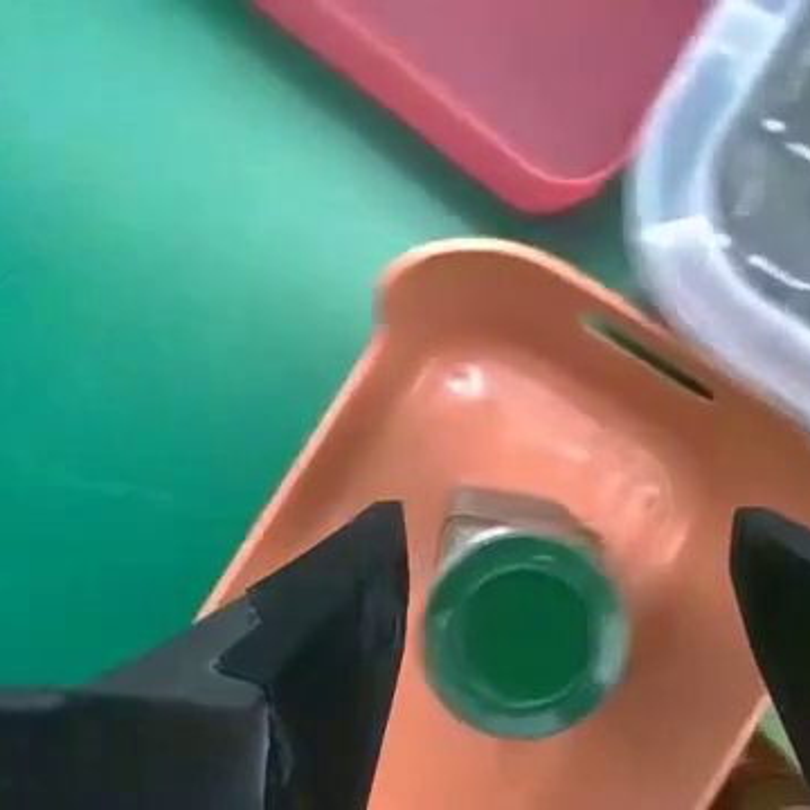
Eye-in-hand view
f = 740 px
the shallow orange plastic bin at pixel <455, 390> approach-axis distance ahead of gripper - 152 mm
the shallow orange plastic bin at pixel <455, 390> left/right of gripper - Left
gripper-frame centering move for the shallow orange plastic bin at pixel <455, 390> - Left: 29 mm, down: 30 mm
